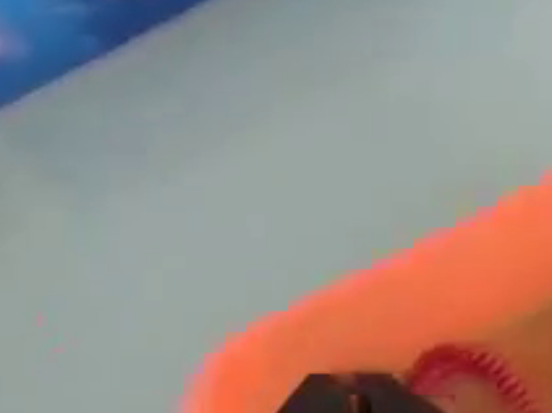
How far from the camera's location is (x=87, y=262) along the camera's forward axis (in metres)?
0.246

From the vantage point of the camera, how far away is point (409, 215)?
0.733ft

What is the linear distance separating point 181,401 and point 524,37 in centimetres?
13.4

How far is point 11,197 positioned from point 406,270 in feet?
0.413

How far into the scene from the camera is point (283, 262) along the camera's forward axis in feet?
0.753

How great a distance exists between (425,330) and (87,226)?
105mm

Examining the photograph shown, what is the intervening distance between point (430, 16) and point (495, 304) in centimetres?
8.6

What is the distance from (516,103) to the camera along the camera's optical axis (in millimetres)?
226

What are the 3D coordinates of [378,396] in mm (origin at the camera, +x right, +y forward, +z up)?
(11, 93, -21)

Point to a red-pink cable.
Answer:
(516, 398)

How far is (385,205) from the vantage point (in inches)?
8.91

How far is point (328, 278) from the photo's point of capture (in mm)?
223

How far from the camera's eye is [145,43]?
10.51 inches

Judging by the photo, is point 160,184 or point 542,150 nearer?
point 542,150

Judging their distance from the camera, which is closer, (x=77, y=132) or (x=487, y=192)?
(x=487, y=192)

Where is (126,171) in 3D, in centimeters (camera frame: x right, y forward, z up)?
(-4.4, 25.3, 1.0)

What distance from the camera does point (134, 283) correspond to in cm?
24.0
